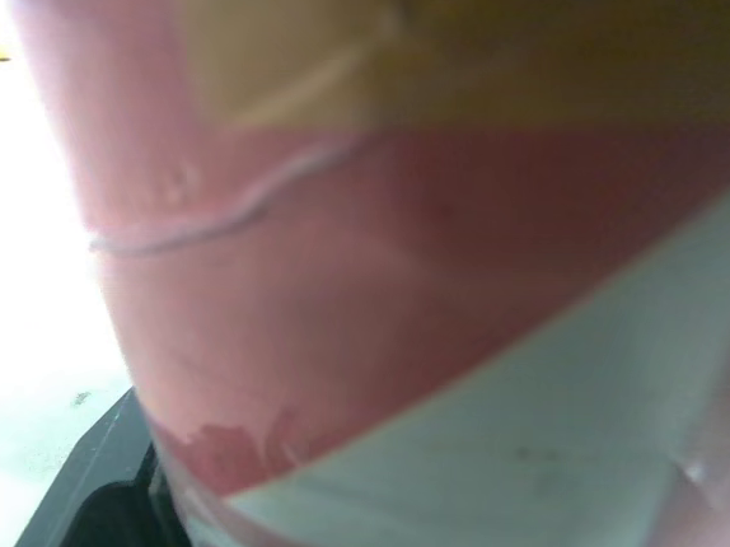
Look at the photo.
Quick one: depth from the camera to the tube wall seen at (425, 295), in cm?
The tube wall seen at (425, 295) sits about 5.6 centimeters away.

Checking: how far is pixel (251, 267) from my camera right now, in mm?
It's roughly 60 millimeters from the lens.

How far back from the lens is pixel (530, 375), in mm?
Roughly 57 millimeters.

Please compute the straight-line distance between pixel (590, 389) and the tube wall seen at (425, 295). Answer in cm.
Close to 2.2 centimeters.

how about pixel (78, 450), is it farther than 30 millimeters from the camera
Yes.

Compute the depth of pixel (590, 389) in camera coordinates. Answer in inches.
About 2.2 inches.

